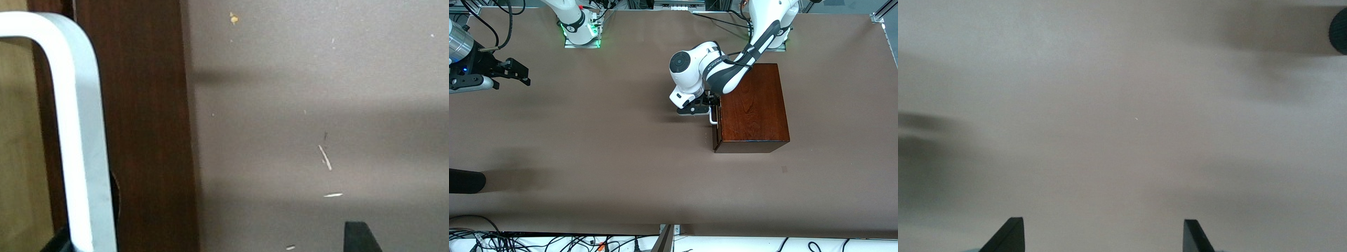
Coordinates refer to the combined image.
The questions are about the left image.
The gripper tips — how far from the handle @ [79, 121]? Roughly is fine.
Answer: Distance is 7 centimeters.
